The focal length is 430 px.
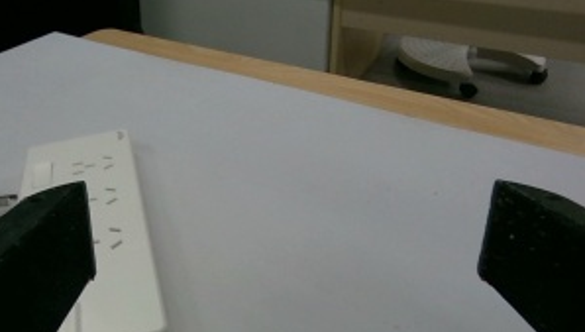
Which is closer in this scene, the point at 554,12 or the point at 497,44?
the point at 554,12

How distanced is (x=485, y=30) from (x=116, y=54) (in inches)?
43.99

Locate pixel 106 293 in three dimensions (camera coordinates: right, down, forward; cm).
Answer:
(-10.2, 7.1, 22.4)

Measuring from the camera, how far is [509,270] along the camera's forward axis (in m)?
0.094

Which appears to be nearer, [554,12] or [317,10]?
[554,12]

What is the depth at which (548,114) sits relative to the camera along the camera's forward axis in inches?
62.58

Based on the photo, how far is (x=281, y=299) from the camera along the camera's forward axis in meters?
0.255

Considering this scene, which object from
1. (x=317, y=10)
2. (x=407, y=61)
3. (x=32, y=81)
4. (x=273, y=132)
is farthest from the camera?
(x=407, y=61)

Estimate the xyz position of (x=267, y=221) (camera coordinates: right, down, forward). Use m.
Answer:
(-0.019, 0.040, 0.310)

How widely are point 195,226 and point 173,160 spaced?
0.089m

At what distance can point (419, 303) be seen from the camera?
0.257 metres

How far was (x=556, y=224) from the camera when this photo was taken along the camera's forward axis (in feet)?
0.271

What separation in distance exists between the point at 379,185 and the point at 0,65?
52.1 cm

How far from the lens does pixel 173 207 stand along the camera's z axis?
12.55 inches

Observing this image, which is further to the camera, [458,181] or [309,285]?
[458,181]

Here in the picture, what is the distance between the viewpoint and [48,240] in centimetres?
7.3

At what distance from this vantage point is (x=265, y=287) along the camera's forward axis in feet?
0.859

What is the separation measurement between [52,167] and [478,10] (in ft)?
4.232

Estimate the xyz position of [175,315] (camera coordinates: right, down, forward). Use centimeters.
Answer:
(-6.9, 8.7, 24.2)

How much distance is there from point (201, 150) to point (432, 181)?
198 mm

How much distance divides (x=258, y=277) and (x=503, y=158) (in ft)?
0.793

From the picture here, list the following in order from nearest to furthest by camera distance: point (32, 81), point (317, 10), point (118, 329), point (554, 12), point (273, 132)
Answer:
point (118, 329), point (273, 132), point (32, 81), point (554, 12), point (317, 10)

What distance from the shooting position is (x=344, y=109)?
0.444 meters
